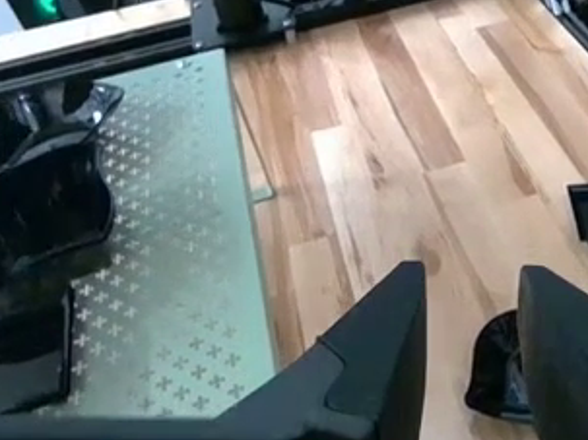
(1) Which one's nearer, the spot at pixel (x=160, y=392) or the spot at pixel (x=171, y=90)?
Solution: the spot at pixel (x=160, y=392)
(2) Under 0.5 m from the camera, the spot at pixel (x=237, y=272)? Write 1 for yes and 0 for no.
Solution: 1
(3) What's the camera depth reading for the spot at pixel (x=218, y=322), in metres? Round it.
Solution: ~0.32 m
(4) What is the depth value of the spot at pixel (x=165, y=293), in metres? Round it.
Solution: ~0.35 m
